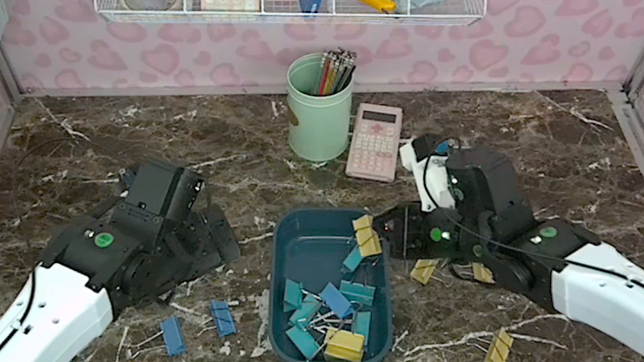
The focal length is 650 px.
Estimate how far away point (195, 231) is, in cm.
71.7
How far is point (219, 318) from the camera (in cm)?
92.4
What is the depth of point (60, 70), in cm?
123.7
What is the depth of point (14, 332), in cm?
48.0
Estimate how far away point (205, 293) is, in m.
0.971
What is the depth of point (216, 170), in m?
1.120
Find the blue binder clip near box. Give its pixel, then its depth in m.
(221, 311), 0.940 m
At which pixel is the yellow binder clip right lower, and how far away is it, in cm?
(499, 351), 89.2 cm
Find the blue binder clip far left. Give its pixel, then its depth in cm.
(174, 327), 92.1 cm
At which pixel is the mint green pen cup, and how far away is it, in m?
(321, 130), 1.114 m
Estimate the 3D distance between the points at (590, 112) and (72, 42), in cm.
95.7
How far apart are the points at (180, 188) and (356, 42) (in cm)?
65.8
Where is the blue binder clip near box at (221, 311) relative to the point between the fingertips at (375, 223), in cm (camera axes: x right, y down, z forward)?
-21.0, 13.8, 9.4
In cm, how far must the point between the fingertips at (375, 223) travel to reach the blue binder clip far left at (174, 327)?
32.5
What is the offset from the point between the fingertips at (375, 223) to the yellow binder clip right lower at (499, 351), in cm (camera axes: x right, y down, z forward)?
17.6, 18.1, 4.6
